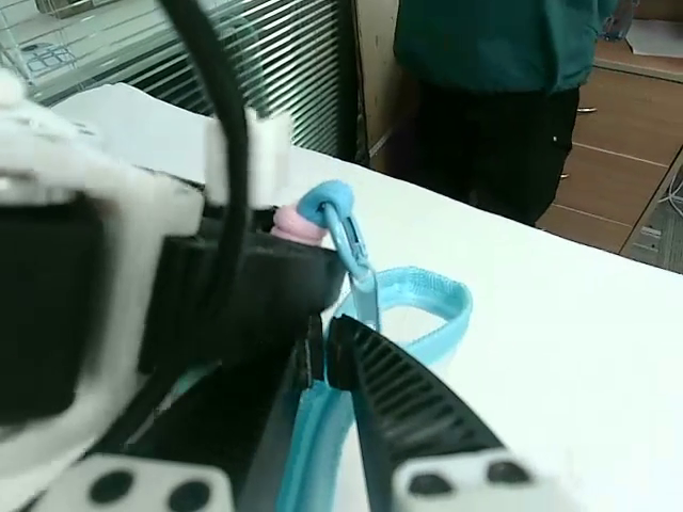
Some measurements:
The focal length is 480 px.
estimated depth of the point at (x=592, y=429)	33.9cm.
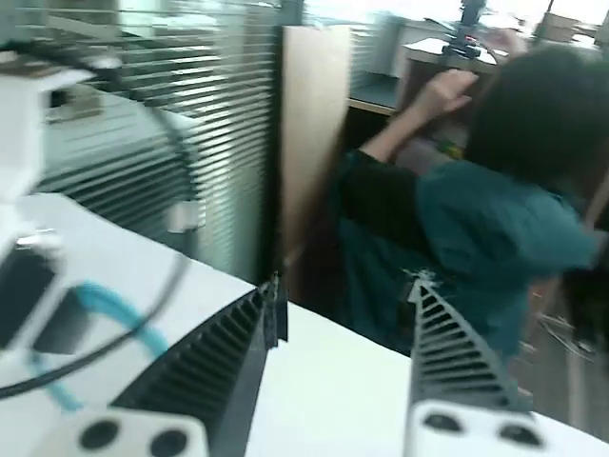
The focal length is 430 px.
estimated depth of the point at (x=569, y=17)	116.2cm.
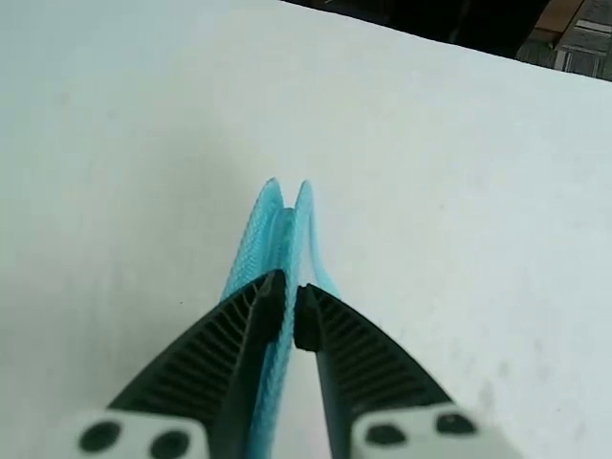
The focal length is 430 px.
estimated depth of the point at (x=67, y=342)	30.0cm.
